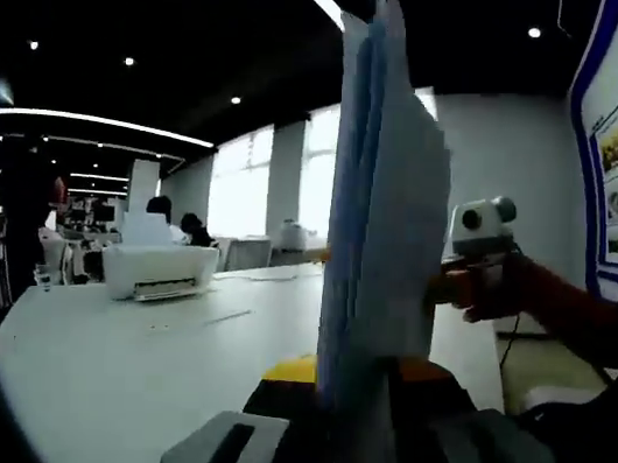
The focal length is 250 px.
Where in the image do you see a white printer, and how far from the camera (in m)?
(159, 268), 0.690 m

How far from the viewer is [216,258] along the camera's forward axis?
0.832 m

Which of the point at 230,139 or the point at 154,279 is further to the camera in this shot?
the point at 230,139

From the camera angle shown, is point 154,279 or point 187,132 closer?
point 154,279

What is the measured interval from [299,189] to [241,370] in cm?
291.2

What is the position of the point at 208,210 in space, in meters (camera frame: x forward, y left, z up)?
(4.472, 1.964, 0.412)

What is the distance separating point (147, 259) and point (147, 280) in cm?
7.4

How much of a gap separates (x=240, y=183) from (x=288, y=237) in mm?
1793

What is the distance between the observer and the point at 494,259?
0.215m

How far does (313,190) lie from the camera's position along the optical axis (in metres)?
3.105

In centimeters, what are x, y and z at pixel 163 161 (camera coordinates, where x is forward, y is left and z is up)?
(519.0, 368.9, 173.2)

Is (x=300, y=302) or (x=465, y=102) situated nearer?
(x=300, y=302)

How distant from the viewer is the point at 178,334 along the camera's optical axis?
0.415 metres

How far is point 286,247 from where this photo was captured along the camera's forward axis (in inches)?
103.10

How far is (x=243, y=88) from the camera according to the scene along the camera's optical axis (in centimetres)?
295.0

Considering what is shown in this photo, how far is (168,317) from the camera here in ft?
1.625

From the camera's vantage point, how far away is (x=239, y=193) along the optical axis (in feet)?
12.796

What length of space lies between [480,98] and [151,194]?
602.4cm

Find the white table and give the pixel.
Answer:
[98,371]
